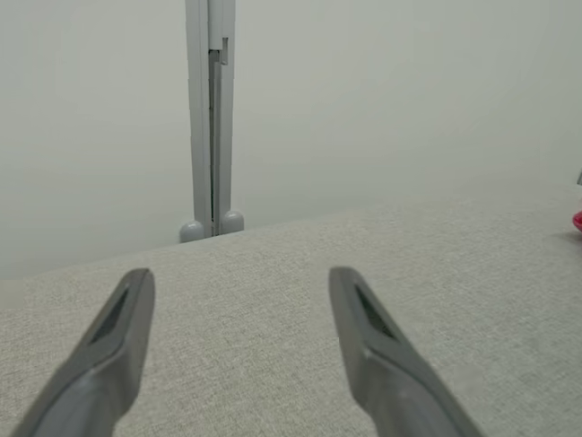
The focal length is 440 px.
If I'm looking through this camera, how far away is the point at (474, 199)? 51.2 centimetres
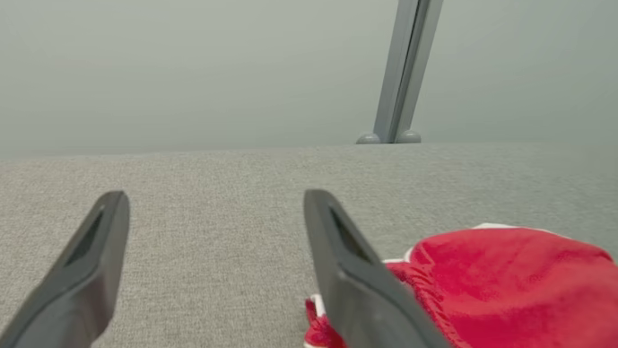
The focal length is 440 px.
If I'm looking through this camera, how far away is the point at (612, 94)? 79.7 centimetres
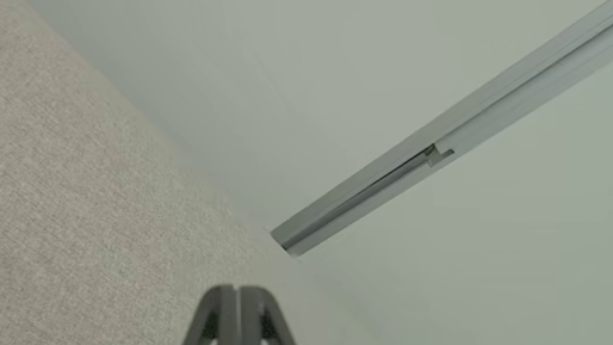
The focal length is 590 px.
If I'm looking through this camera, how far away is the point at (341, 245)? 84.3 centimetres
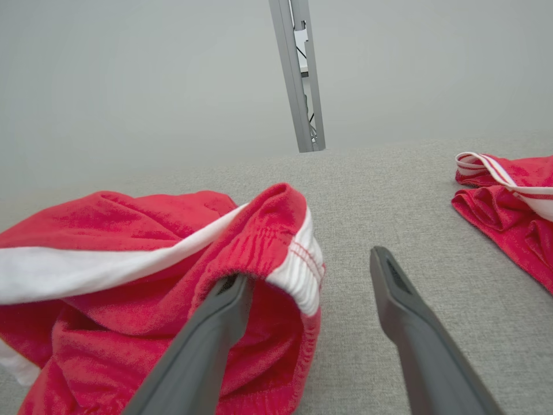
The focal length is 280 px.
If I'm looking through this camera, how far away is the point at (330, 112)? 62.2 centimetres
